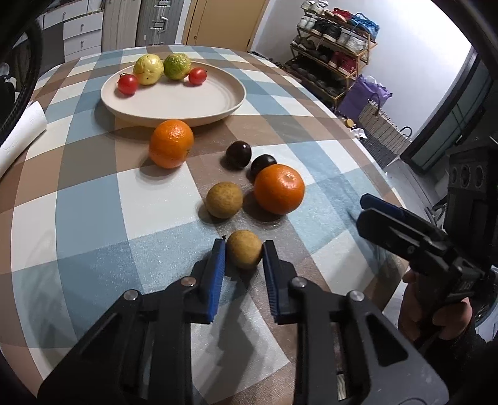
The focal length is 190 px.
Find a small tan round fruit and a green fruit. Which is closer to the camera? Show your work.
Small tan round fruit: at (223, 198), depth: about 13.2 cm
Green fruit: at (177, 64), depth: about 21.9 cm
Compare the depths: 13.2 < 21.9
Answer: small tan round fruit
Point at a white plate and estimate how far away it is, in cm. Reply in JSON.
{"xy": [203, 104], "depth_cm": 23.0}
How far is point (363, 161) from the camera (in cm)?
29.7
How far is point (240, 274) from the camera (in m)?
0.128
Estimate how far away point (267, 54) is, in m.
1.933
